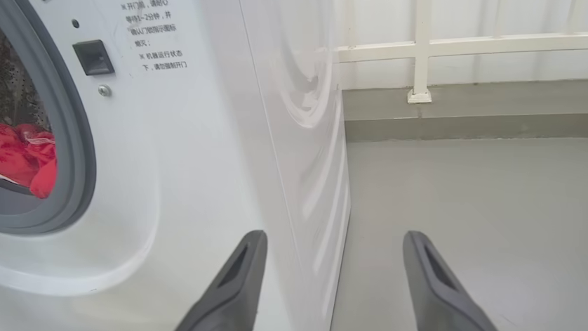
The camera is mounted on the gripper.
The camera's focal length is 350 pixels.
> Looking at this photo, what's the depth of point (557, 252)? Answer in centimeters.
59.0
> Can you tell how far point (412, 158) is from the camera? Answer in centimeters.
97.7
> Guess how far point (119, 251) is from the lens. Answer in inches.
14.2
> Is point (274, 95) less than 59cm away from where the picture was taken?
yes
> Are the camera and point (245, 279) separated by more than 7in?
no
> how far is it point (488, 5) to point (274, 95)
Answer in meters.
1.009
